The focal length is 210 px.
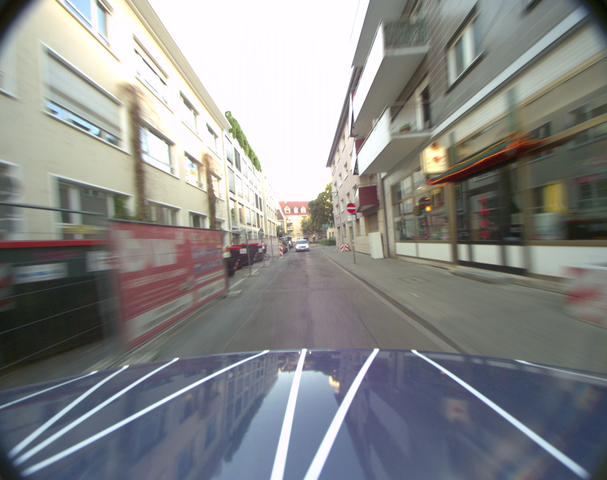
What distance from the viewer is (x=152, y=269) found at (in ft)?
11.3

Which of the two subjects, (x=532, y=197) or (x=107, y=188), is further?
(x=107, y=188)

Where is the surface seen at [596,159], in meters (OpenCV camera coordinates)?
(5.80, -1.64, 4.23)

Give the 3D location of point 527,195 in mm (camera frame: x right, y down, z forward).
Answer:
(4411, -926, 4224)

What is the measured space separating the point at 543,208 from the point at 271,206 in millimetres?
47667

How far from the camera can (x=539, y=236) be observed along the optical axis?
4298 millimetres

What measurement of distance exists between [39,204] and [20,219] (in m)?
0.66

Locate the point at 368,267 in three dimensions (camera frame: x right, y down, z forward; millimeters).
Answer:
(3108, 1206, 10370)

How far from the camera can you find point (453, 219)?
643 centimetres

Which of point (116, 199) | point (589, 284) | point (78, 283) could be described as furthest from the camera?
point (116, 199)

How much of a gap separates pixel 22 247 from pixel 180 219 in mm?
7343

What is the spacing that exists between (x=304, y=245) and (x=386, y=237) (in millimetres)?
16984

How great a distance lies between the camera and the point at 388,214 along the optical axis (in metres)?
11.2

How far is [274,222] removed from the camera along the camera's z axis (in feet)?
176

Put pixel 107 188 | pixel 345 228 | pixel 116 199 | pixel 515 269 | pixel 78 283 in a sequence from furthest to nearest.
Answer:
1. pixel 345 228
2. pixel 116 199
3. pixel 107 188
4. pixel 515 269
5. pixel 78 283

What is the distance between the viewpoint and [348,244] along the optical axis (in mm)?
21344

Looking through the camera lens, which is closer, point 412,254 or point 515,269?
point 515,269

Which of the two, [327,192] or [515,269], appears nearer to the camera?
[515,269]

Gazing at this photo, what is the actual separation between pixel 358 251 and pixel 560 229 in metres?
13.5

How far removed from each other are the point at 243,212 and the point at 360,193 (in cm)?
1834

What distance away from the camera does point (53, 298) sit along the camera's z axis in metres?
2.93

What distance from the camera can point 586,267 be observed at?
3463 mm

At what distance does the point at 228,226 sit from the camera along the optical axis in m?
20.5
